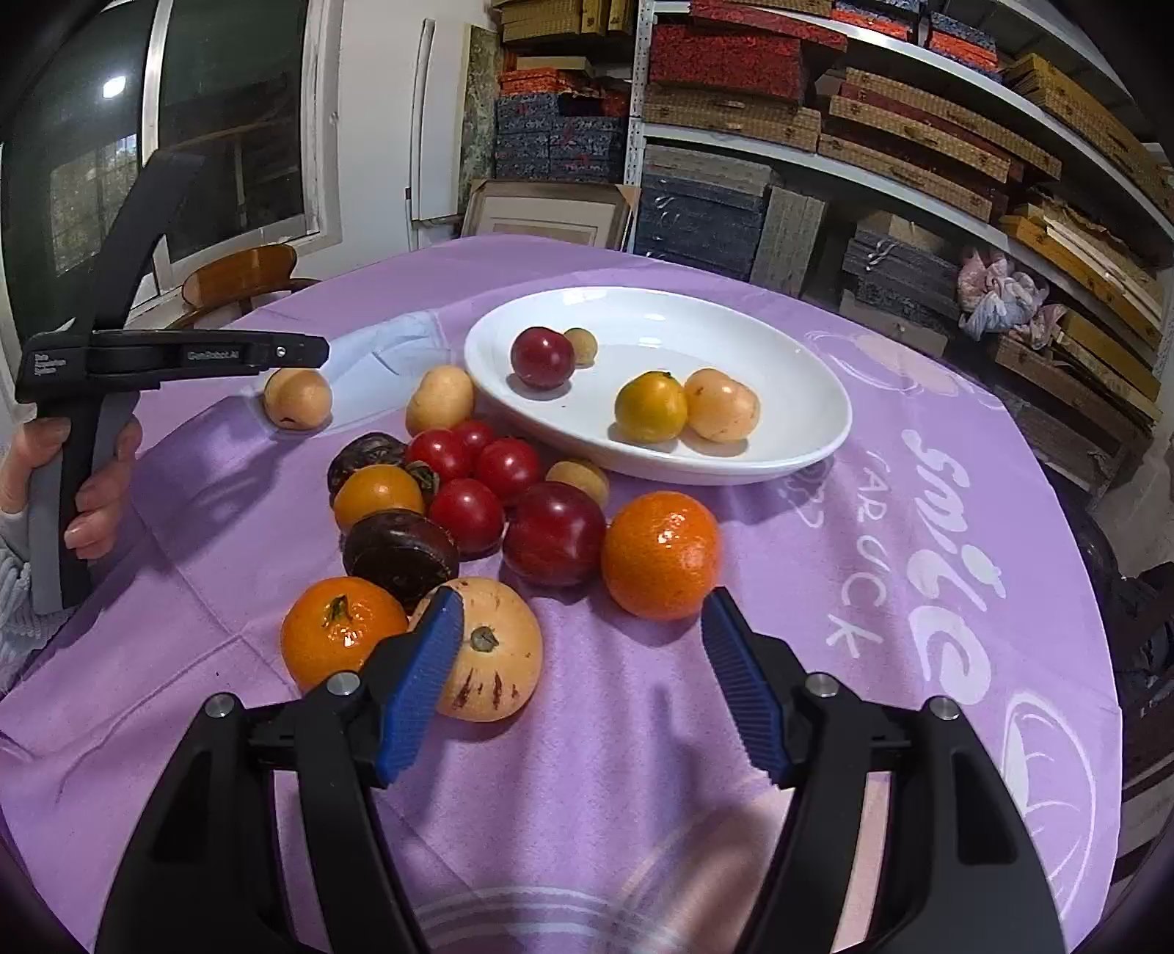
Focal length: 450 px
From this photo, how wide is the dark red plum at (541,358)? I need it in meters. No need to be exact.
The dark red plum at (541,358): about 0.04 m.

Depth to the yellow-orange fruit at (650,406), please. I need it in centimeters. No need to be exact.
Its depth is about 22 cm.

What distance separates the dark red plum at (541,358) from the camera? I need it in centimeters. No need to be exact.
The camera is 26 cm from the dark red plum at (541,358).

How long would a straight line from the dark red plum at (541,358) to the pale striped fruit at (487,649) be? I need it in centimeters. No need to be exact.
Around 18 cm.

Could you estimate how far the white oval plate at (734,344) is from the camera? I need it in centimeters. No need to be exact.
The depth is 35 cm.

